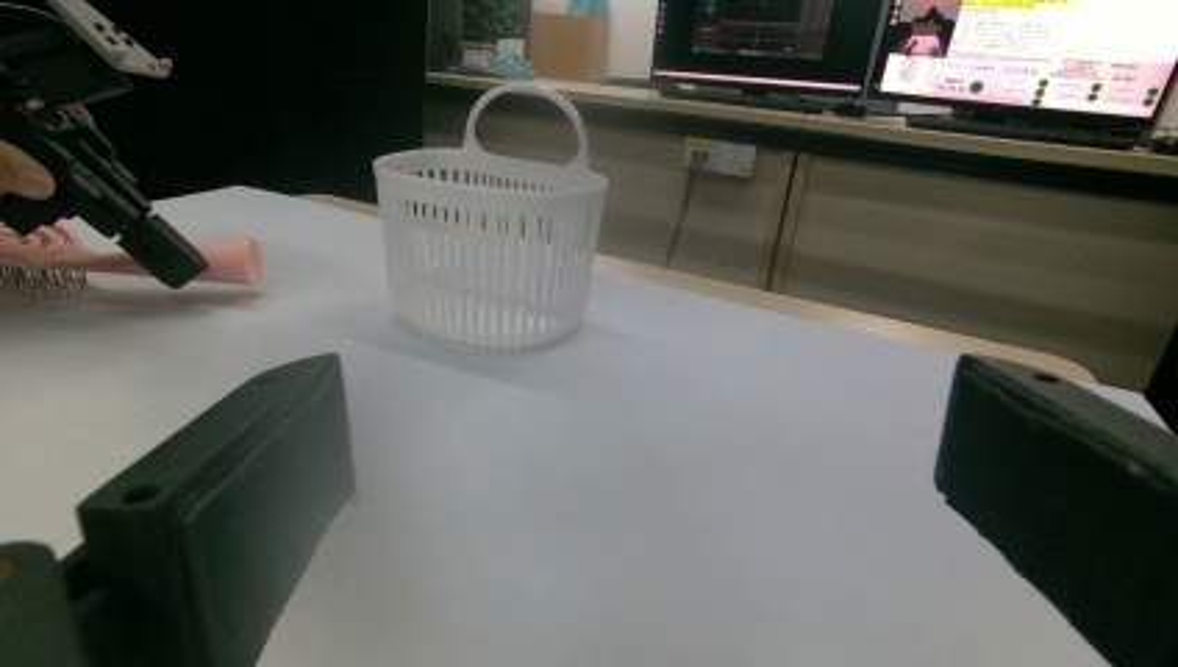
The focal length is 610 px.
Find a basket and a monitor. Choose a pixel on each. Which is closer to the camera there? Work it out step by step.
Basket: at (493, 215), depth: about 31.1 cm
Monitor: at (759, 48), depth: about 165.9 cm
Compare the depths: 31.1 < 165.9
Answer: basket
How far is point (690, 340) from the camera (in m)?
0.382
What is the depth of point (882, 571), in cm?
21.6
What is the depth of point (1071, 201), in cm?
123.6
